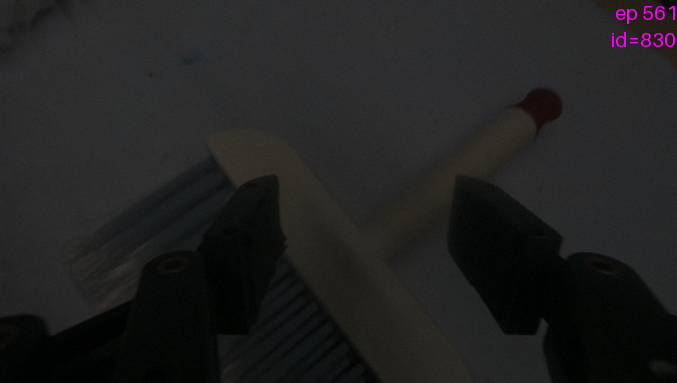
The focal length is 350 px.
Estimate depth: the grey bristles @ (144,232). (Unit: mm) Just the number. 143
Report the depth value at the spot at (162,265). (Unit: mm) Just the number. 68
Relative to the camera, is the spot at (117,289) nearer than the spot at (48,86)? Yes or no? Yes
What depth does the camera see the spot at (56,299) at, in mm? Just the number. 140
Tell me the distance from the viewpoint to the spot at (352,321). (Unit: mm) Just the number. 134
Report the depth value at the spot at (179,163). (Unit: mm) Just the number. 168
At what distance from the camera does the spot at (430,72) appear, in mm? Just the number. 215
